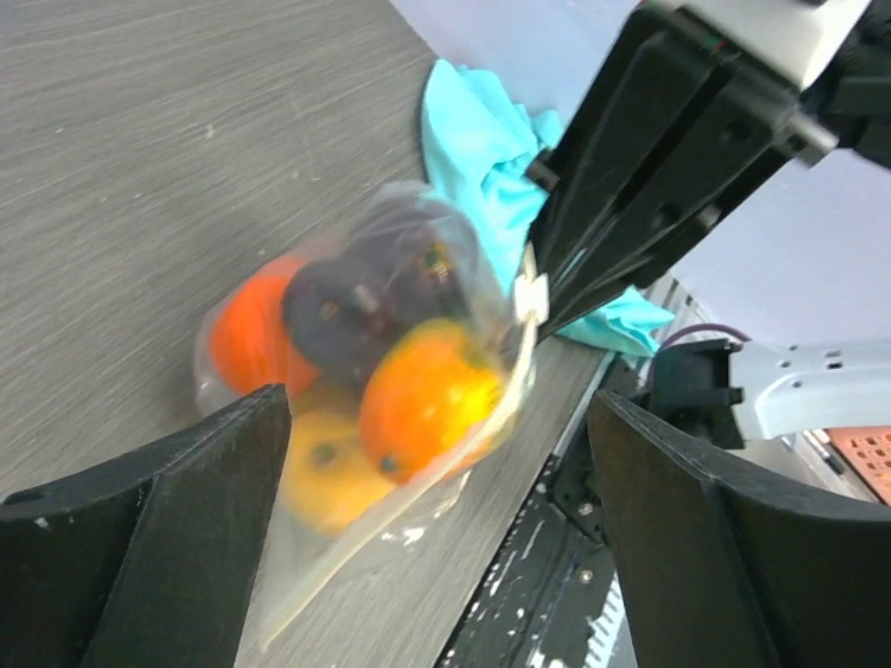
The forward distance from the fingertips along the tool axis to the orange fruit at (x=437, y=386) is 3.9 cm.
